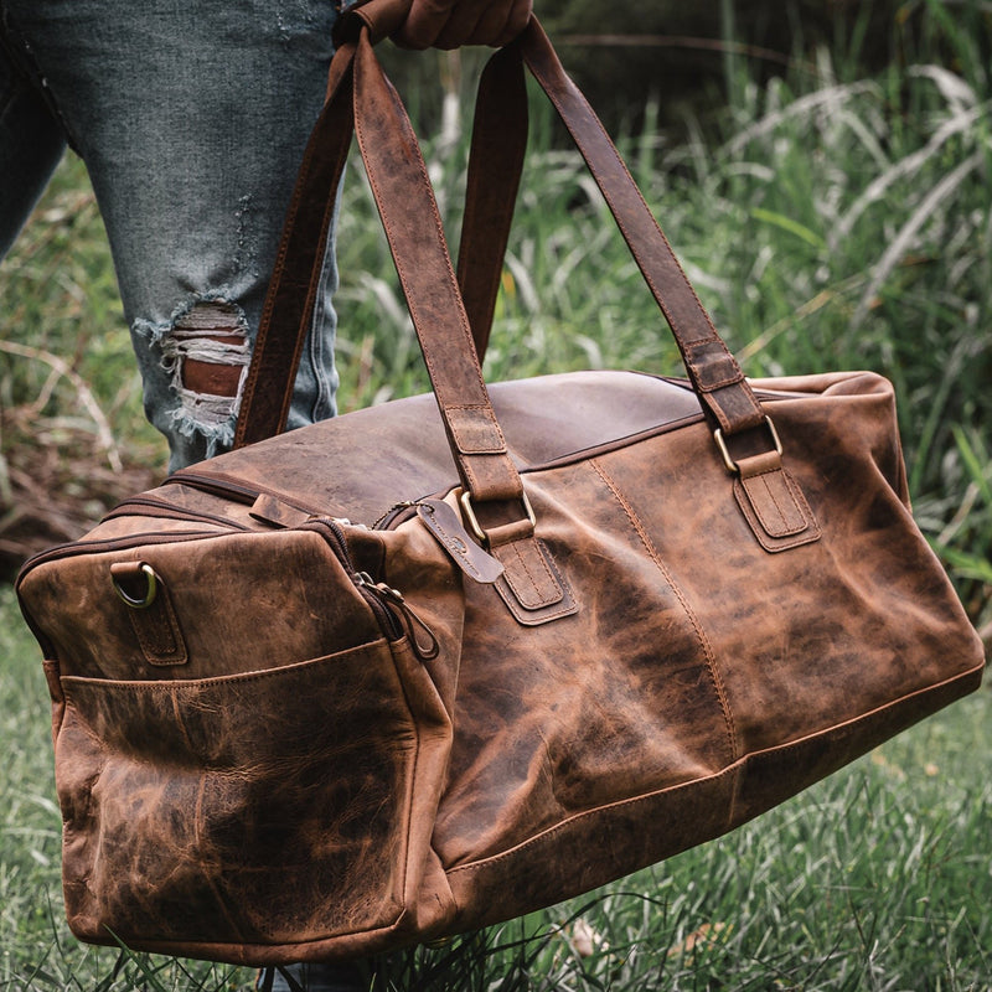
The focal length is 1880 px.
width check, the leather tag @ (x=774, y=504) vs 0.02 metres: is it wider yep
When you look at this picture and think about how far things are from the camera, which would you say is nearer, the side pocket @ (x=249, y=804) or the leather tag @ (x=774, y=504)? The side pocket.
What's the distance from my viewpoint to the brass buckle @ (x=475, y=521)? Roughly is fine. Depth: 1.3 metres.
